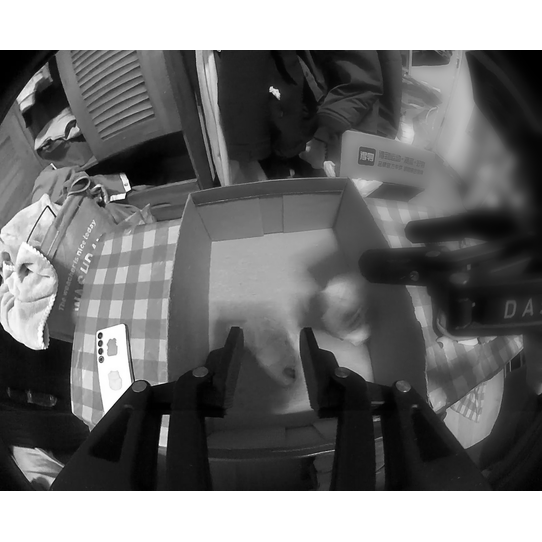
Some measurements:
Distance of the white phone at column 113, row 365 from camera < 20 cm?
nope

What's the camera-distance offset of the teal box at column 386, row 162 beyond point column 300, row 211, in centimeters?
about 14.1 cm

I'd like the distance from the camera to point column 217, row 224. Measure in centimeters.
about 30.9 cm

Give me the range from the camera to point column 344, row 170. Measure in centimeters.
about 46.5 cm

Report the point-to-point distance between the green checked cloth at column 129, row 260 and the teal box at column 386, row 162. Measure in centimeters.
about 66.8 cm

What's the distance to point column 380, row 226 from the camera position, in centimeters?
about 33.3 cm

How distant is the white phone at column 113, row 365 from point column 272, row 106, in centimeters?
about 65.5 cm

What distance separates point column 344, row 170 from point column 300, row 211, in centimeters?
about 28.6 cm

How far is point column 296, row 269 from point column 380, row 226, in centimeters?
about 18.3 cm

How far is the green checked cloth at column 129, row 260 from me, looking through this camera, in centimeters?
about 33.8 cm

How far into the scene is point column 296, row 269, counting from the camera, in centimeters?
about 31.2 cm

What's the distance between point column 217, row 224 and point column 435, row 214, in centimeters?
about 47.1 cm

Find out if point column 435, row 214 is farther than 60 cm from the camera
nope

